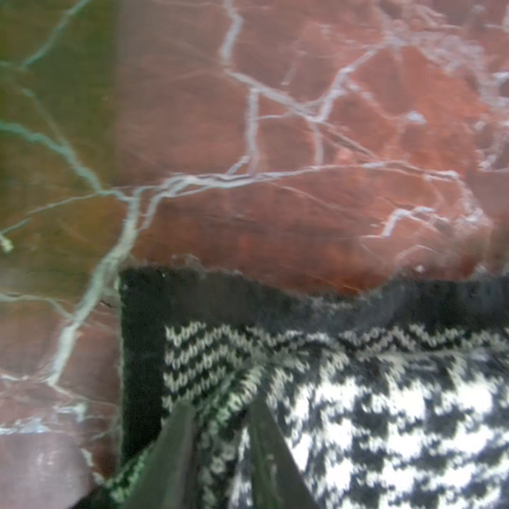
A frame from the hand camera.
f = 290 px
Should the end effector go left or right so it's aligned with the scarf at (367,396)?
right
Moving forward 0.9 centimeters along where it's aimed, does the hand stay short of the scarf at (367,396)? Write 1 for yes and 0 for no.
1
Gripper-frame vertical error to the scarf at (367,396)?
down by 2.0 centimeters
